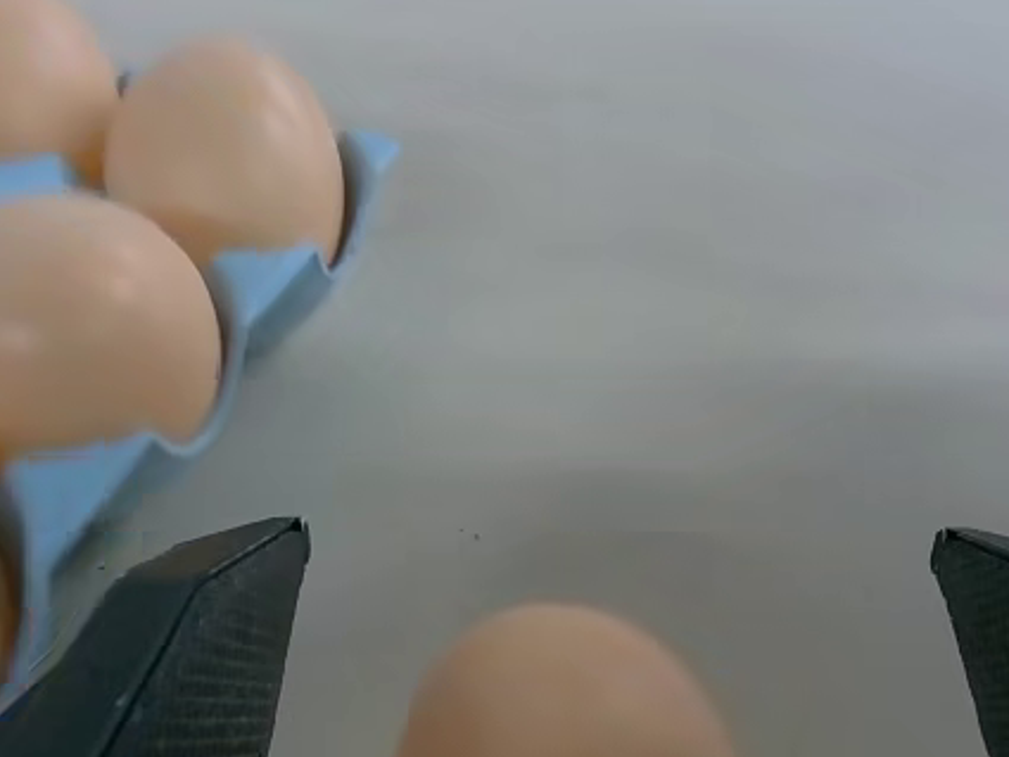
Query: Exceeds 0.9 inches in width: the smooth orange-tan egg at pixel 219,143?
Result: yes
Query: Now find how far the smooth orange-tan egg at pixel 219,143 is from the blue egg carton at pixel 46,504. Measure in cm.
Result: Roughly 6.8 centimetres in a straight line.
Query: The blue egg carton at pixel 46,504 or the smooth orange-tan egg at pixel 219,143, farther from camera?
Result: I'd go with the smooth orange-tan egg.
